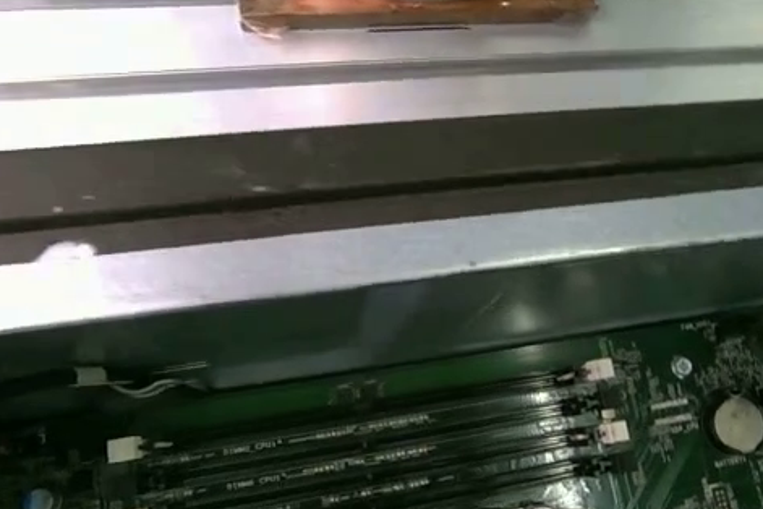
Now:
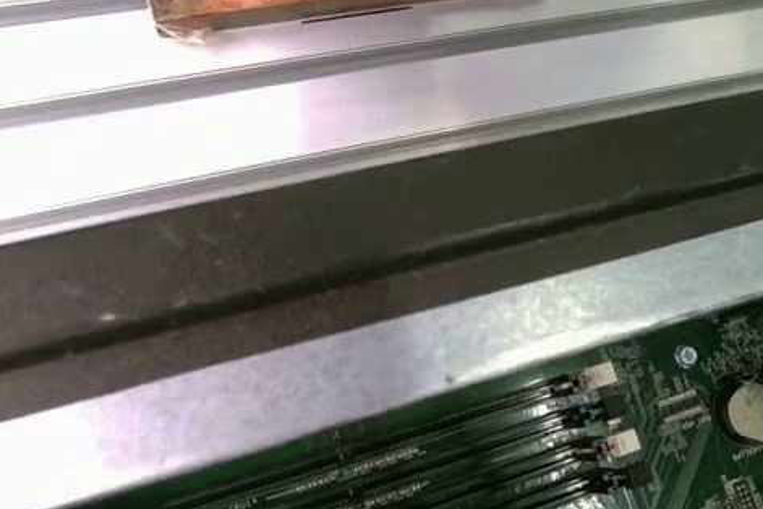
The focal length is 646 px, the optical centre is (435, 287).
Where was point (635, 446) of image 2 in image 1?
[625, 437]
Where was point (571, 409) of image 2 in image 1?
[570, 399]
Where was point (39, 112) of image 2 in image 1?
[130, 84]
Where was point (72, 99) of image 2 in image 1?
[159, 76]
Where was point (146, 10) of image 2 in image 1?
[233, 5]
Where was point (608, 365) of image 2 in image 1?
[608, 362]
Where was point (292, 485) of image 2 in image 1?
[313, 432]
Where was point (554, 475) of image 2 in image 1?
[548, 456]
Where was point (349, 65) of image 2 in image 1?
[405, 73]
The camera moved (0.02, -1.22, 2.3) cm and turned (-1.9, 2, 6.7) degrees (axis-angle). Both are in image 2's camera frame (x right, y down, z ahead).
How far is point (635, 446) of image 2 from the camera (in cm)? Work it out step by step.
Match in image 1: (625, 437)
Lens distortion: small
Without the rotation = (625, 437) rotated by (1.9, -2, -6.7) degrees = (614, 392)
Disparity in y = 392 - 446 = -54 px
Pixels from centre = 392 - 287 = 105 px
Depth = (focal length * move down - pixels from centre * move ahead) / disparity = (646 * (-1.22) - 105 * 2.3) / (-54) = (-788.12 - 241.5) / (-54) = -1029.62 / (-54) = 19.1 cm
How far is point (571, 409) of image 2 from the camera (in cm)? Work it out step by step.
Match in image 1: (570, 399)
Lens distortion: small
Without the rotation = (570, 399) rotated by (1.9, -2, -6.7) degrees = (557, 361)
Disparity in y = 361 - 409 = -48 px
Pixels from centre = 361 - 287 = 74 px
Depth = (focal length * move down - pixels from centre * move ahead) / disparity = (646 * (-1.22) - 74 * 2.3) / (-48) = (-788.12 - 170.2) / (-48) = -958.32 / (-48) = 20.0 cm
